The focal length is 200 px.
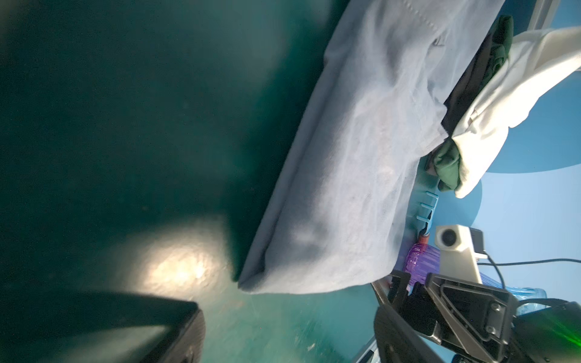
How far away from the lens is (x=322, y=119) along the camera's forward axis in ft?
0.293

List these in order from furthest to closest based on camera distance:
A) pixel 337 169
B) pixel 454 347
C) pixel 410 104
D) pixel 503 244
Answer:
pixel 503 244 > pixel 454 347 > pixel 410 104 > pixel 337 169

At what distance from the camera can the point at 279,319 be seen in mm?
143

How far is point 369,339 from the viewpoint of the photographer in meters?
0.419

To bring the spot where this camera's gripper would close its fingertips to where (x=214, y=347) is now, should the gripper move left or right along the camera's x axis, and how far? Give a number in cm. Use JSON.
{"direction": "left", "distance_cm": 3.7}

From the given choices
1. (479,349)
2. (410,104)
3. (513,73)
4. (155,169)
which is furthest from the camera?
(513,73)

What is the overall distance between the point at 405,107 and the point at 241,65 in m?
0.111

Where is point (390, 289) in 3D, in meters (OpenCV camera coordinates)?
(0.147, 0.136, 0.291)

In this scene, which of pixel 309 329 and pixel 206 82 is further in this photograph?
pixel 309 329

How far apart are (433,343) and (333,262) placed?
0.821 ft

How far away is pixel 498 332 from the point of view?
0.182 m

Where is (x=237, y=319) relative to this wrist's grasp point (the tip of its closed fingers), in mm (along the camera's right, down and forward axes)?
(-27, 16, 17)

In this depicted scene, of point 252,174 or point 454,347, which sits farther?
point 454,347

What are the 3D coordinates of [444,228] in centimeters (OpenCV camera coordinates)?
(21.8, 5.2, 28.3)

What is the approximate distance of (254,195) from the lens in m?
0.097

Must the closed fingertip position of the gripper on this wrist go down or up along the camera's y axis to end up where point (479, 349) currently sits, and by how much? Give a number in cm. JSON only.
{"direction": "down", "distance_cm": 8.4}

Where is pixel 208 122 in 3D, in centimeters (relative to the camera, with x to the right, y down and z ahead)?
(-2.8, -2.2, 7.2)

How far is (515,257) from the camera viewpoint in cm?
49.6

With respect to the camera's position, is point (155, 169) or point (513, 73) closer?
point (155, 169)

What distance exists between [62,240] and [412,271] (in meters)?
0.567

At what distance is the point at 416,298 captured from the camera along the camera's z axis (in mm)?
277

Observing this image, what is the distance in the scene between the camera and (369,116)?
4.21 inches

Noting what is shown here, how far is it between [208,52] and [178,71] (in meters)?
0.012

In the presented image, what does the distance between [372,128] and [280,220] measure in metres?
0.072

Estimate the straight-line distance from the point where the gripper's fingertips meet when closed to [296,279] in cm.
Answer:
1.2

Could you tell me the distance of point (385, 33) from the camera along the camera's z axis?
88mm
